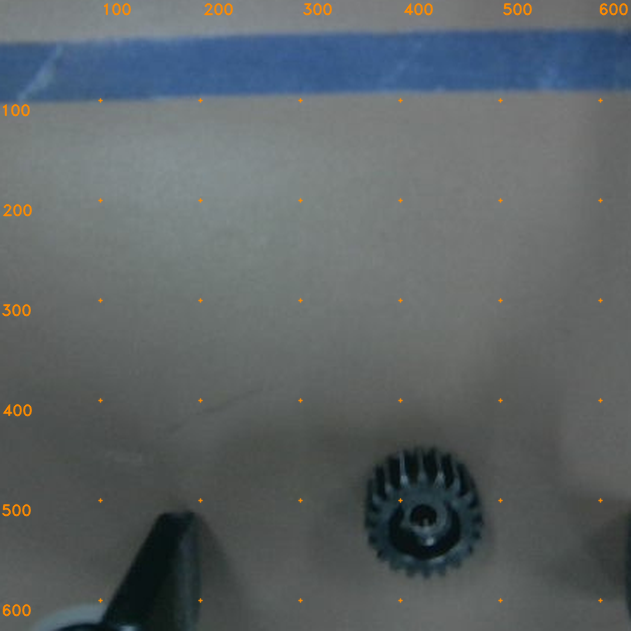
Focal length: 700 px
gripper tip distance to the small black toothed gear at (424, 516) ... 3 cm
